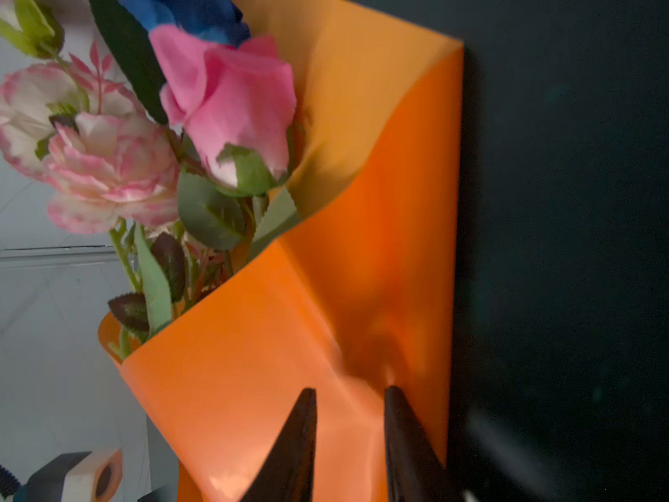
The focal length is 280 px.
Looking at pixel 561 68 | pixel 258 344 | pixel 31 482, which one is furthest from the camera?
pixel 31 482

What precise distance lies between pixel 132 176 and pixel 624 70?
173 mm

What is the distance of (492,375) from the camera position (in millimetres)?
80

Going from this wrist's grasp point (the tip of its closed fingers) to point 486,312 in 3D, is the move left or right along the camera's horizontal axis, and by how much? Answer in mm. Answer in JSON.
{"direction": "right", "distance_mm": 42}

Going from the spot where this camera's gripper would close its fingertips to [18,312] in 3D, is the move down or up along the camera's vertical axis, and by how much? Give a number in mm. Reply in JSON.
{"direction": "down", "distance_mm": 67}

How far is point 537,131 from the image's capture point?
6.4 cm

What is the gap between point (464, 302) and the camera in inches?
3.47

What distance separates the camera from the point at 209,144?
11.0 cm

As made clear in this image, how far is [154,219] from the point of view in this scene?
14.2 cm

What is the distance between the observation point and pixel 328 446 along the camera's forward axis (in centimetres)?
11.5

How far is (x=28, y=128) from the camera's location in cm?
16.3

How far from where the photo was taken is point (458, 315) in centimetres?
9.4

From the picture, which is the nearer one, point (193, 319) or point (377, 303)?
point (377, 303)

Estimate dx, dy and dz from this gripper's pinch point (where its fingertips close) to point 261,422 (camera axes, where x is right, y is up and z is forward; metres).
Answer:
(-0.035, -0.026, 0.038)

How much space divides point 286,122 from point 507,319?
102 millimetres

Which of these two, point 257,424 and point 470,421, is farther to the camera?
point 257,424

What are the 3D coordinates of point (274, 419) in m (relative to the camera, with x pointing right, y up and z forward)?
(-0.027, -0.072, 0.130)

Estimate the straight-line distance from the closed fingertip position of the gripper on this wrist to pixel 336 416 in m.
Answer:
0.02

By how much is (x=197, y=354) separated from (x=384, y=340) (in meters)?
0.10

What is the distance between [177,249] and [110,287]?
0.71 m

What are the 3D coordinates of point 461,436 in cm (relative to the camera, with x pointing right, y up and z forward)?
(4.1, -5.6, 9.2)

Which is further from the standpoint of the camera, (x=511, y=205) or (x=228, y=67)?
(x=228, y=67)

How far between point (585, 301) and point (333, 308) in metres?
0.07

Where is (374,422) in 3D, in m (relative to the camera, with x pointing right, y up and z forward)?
(0.015, -0.060, 0.106)

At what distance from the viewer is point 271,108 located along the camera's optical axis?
0.357ft

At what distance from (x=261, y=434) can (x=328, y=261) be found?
91mm

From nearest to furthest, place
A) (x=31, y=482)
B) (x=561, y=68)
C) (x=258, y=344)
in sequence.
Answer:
(x=561, y=68) < (x=258, y=344) < (x=31, y=482)
